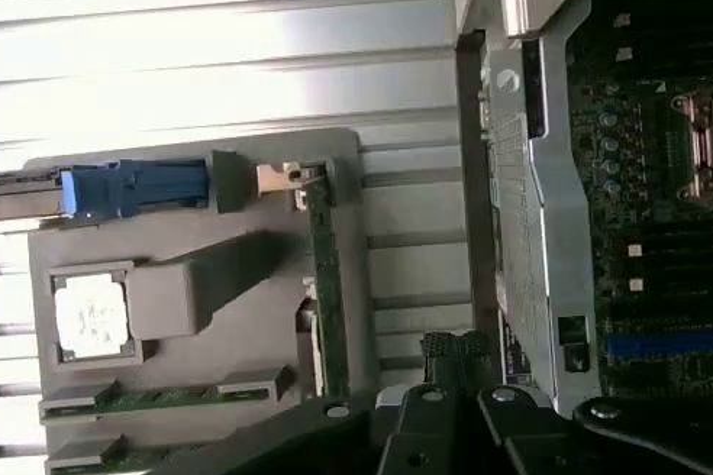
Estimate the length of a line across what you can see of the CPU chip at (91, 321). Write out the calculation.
Real span ≈ 5.1 cm
Edges: (87, 274), (95, 356)
Span in pixels = √((95 − 87)² + (356 − 274)²) = 82 px
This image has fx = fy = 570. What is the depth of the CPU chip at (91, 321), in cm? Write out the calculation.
Distance = focal length × real span ÷ span in pixels = 570 × 5.1 ÷ 82 = 35.5 cm
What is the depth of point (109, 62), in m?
0.372
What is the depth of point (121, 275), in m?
0.352
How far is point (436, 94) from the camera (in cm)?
36.9
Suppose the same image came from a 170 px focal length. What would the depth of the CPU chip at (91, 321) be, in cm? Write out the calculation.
Distance = focal length × real span ÷ span in pixels = 170 × 5.1 ÷ 82 = 10.6 cm
